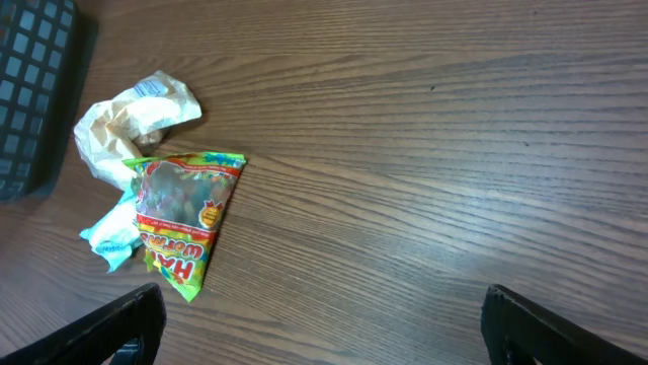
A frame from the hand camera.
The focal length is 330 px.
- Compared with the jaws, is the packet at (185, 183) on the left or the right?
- Left.
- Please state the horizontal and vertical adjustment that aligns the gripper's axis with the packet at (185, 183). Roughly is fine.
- Left: 0.15 m / down: 0.08 m.
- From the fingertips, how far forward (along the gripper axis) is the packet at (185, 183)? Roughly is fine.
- ~0.26 m.
